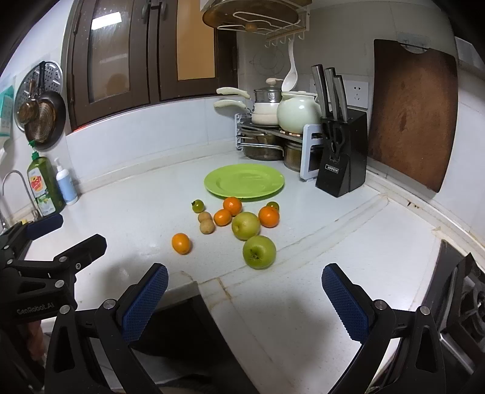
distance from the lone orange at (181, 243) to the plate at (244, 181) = 29.4 cm
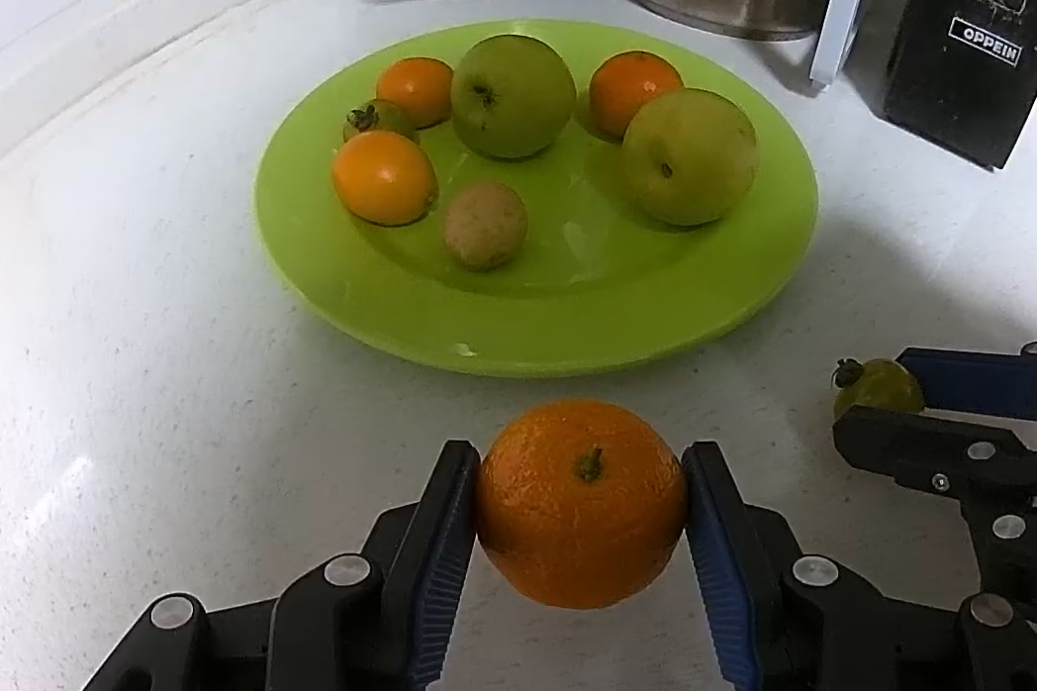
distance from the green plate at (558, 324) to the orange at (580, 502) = 8.7 cm
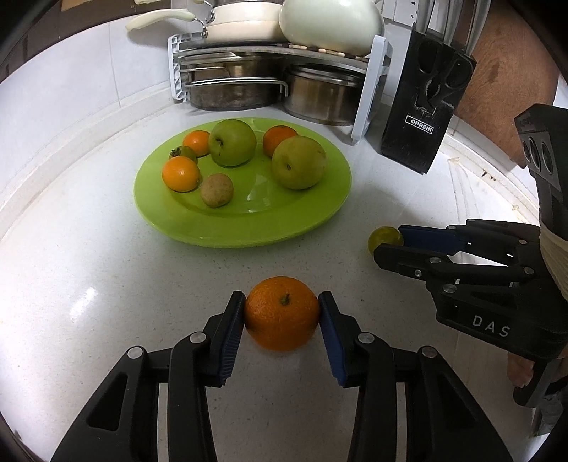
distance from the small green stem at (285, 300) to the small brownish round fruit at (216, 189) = 11.1 cm
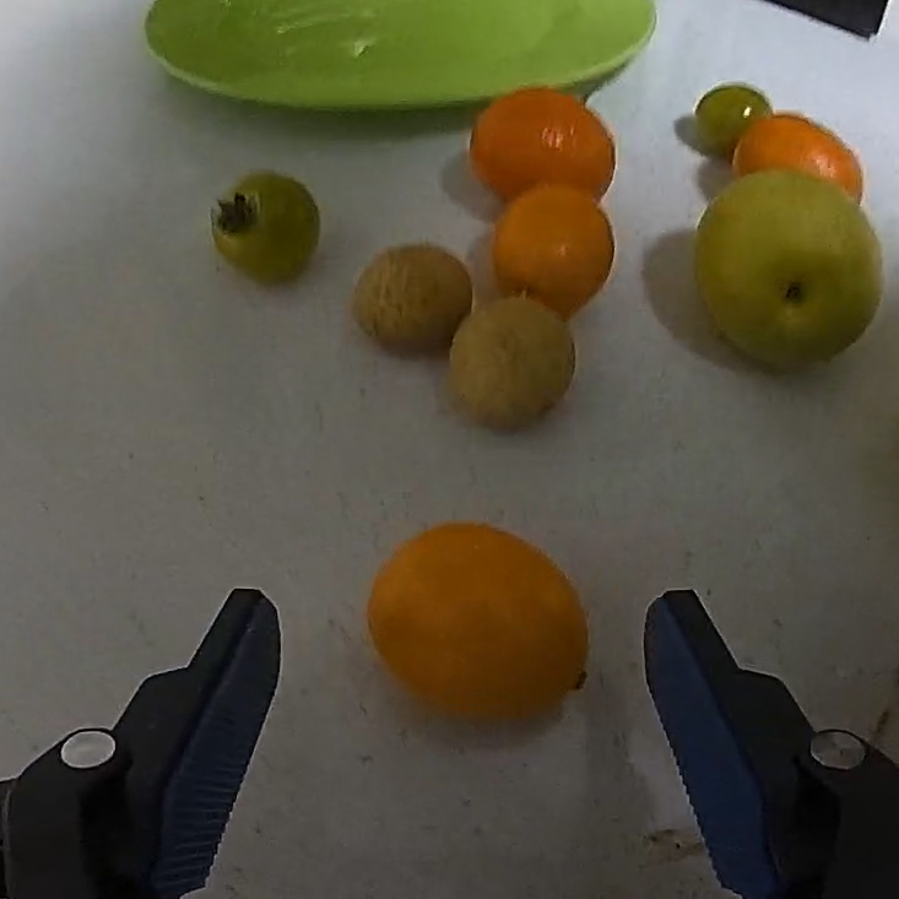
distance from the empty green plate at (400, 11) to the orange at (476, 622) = 28.7 cm
